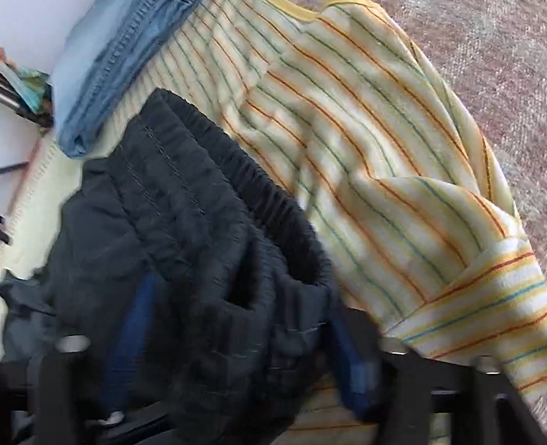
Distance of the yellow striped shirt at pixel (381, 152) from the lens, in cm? 12.0 cm, roughly.
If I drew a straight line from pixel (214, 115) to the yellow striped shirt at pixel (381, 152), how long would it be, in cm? That's roughly 10.3 cm.
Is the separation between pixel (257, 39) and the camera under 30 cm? yep
